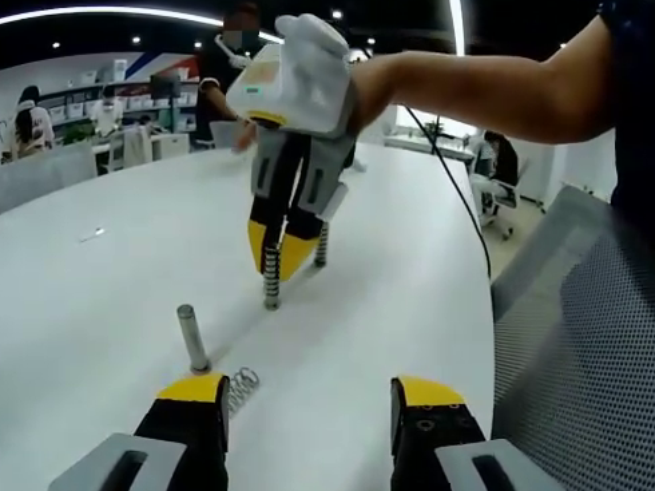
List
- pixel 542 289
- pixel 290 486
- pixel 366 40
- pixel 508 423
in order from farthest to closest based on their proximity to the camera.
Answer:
pixel 366 40 > pixel 542 289 > pixel 508 423 > pixel 290 486

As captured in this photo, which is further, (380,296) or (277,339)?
(380,296)

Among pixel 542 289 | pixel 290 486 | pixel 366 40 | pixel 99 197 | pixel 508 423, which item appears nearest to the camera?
pixel 290 486

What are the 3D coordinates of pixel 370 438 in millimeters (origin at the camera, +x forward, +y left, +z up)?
(145, -28, -120)

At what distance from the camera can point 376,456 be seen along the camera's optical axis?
0.434ft

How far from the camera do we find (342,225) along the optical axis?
453mm

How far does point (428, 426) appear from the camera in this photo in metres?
0.074

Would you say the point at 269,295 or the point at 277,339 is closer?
the point at 277,339

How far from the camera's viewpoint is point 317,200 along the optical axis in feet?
0.689

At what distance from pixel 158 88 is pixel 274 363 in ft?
13.410

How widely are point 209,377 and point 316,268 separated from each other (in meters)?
0.236

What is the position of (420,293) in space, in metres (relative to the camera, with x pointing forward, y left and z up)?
(0.294, -0.102, -0.052)

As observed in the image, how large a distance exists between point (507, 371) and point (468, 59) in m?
0.326

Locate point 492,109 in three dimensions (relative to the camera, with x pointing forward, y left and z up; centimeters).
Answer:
(22.1, -16.4, 13.4)

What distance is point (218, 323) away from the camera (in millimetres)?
229

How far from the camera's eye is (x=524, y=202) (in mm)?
4310

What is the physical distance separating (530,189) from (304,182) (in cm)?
552.8

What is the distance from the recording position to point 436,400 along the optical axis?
88 mm

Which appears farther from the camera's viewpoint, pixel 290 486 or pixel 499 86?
pixel 499 86

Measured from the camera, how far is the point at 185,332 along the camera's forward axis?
0.159m

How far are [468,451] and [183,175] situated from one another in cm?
86.5

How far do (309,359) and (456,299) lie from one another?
182mm

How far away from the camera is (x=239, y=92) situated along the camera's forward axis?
147 mm
